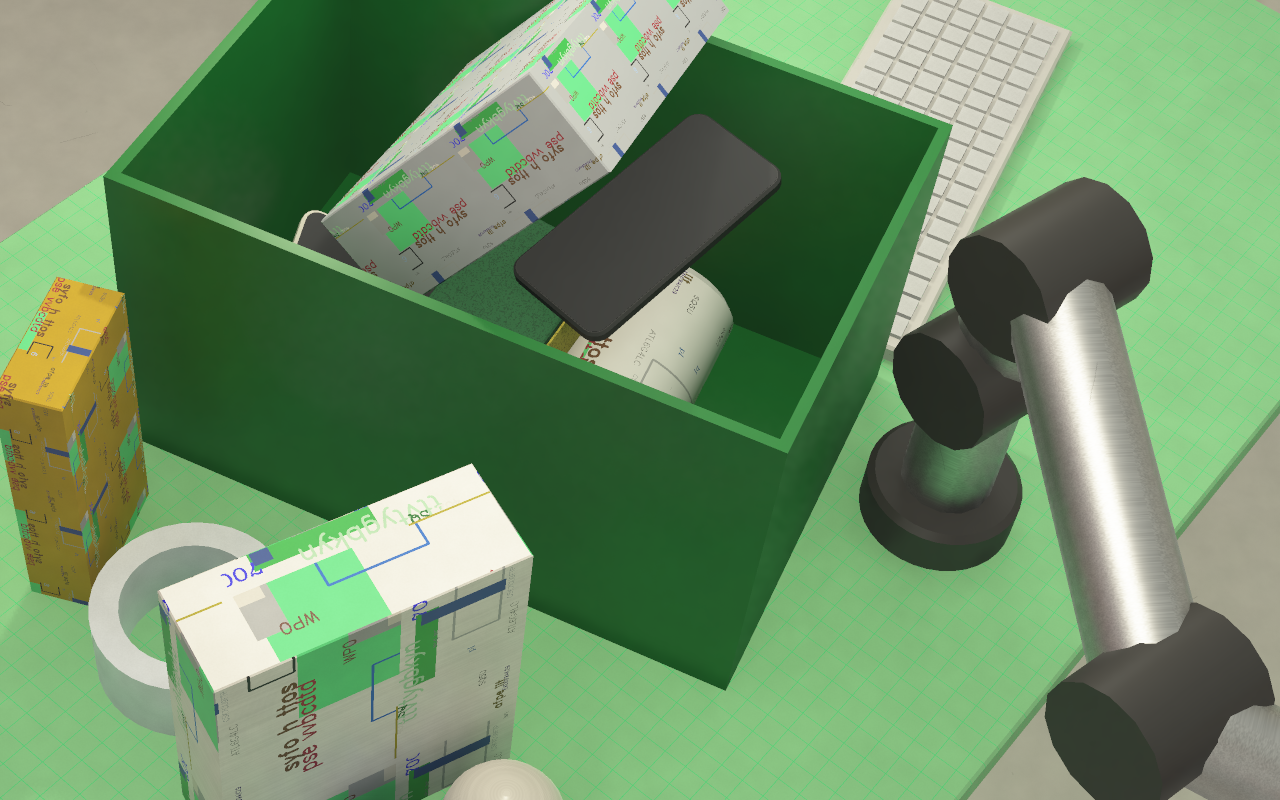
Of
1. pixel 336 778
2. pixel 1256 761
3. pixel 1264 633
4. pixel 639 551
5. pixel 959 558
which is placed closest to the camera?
pixel 1256 761

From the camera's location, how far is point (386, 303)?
1079 mm

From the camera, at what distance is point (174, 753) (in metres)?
1.144

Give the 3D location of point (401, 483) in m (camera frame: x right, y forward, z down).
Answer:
(-0.132, 1.189, 0.046)

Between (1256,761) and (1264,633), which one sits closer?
(1256,761)

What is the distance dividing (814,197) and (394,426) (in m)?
0.293

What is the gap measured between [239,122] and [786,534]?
388 mm

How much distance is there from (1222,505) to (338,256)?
1395mm

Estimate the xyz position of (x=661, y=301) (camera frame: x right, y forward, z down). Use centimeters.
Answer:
(1.2, 120.3, -5.5)

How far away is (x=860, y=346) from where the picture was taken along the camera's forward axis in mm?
1177

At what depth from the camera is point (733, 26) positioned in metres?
1.558

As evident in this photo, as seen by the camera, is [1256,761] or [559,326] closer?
[1256,761]

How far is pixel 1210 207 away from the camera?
1492mm

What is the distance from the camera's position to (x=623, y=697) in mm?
1195

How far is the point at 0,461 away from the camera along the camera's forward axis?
4.101 ft

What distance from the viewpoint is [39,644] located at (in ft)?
3.860

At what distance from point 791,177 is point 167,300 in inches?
14.49
